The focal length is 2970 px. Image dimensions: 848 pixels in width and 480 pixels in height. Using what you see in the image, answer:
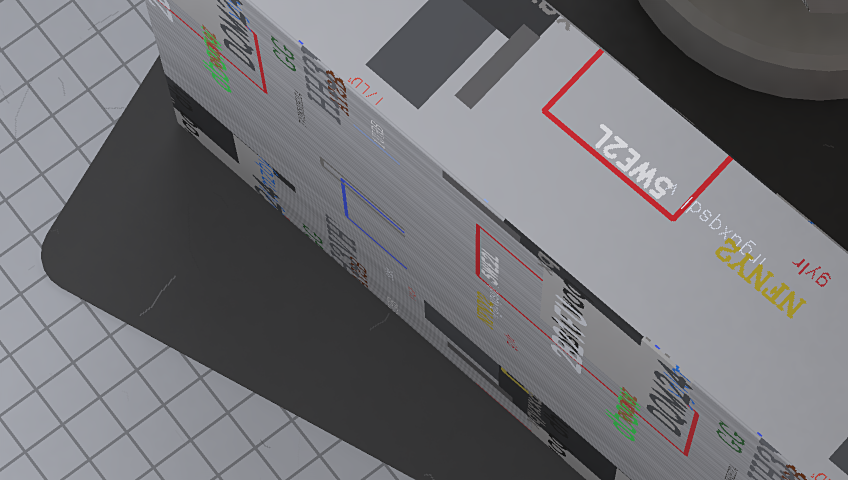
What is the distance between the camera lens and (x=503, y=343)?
0.91m

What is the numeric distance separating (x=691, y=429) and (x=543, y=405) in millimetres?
116

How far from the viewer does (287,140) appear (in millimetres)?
911

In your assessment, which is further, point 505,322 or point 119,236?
point 119,236

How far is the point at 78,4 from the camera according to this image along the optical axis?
1025mm

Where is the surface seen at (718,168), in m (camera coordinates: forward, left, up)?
(0.802, -0.080, 0.019)

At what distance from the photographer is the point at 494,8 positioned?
81.8cm

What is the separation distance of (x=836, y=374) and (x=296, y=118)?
0.625 feet

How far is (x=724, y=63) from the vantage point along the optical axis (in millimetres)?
996

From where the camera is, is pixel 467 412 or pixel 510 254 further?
pixel 467 412

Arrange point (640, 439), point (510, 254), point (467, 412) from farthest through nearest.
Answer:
point (467, 412) > point (640, 439) > point (510, 254)

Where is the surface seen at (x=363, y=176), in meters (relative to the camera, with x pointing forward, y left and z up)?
(0.875, 0.018, 0.019)

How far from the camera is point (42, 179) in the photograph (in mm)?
1005

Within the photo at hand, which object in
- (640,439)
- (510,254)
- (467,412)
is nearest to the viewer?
(510,254)

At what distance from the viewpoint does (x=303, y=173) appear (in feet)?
3.05

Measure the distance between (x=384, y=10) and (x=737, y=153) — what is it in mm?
222

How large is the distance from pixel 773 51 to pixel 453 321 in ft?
0.47

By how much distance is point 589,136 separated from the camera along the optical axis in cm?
80.5

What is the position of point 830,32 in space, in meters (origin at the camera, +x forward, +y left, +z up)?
(0.979, -0.134, 0.068)

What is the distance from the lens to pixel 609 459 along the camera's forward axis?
922 mm

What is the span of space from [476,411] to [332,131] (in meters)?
0.15

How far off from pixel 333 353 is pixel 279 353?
0.02m
